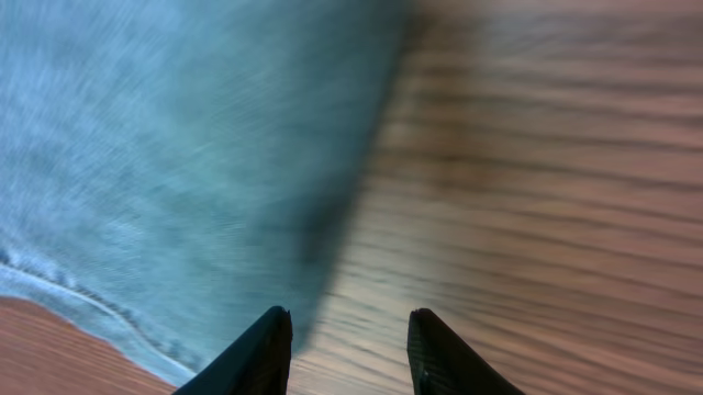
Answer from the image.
### Say the depth of point column 180, row 364.
[A] 183 mm
[B] 340 mm
[A] 183 mm

### Distance from camera to point column 243, row 259: does it exceed 70 mm?
[A] Yes
[B] No
[A] Yes

### Quick one: depth of point column 148, row 33?
[A] 271 mm
[B] 57 mm
[C] 125 mm
[C] 125 mm

### Estimate the distance from the camera to point column 122, row 269.
[A] 286 mm
[B] 487 mm
[C] 168 mm
[C] 168 mm

### Is it point column 45, row 275 or point column 73, row 46 that's farther from the camera?
[A] point column 73, row 46
[B] point column 45, row 275
[B] point column 45, row 275

### distance camera point column 417, row 250
[A] 72 mm
[B] 133 mm
[B] 133 mm

### How far is point column 417, row 250 to point column 243, row 259?
[A] 73 mm
[B] 20 mm
[C] 31 mm
[D] 47 mm
[A] 73 mm

